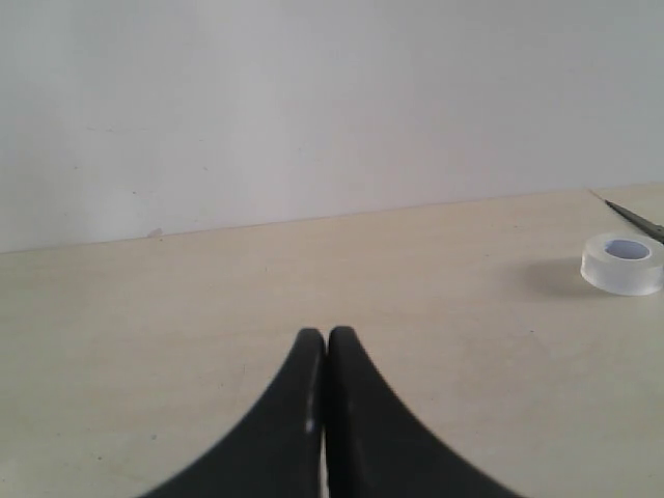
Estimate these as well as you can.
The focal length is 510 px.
How far ahead along the tool axis is the tape roll from the TCP?
A: 9.4 centimetres
B: 31.1 centimetres
C: 17.1 centimetres
Answer: B
The tape roll is on the left or the right of the end effector?
A: right
B: left
Answer: A
